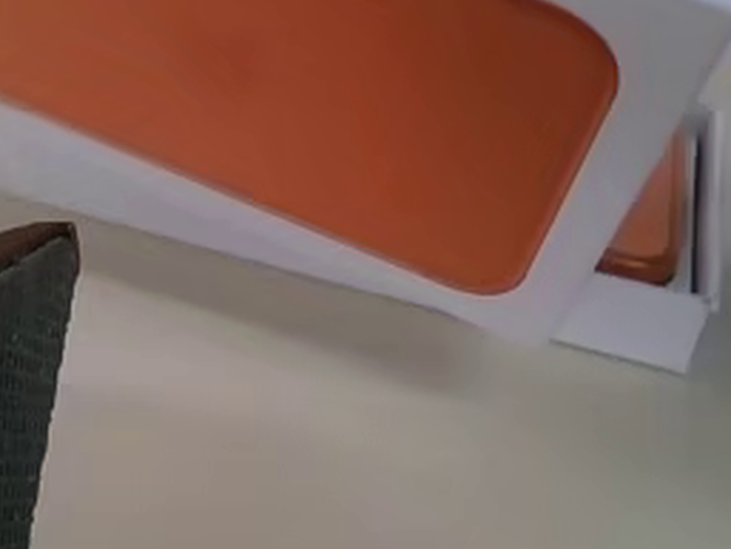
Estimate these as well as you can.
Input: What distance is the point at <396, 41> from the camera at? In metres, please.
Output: Depth: 0.156 metres.
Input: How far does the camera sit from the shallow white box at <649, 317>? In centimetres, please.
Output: The shallow white box at <649, 317> sits about 24.4 centimetres away.
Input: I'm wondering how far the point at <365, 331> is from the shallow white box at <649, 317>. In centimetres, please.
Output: It comes to 6.1 centimetres.
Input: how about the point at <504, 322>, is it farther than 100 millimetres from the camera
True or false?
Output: true
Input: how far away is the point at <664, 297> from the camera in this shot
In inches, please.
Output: 9.5 inches.
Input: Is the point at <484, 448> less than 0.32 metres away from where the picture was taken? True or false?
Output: true
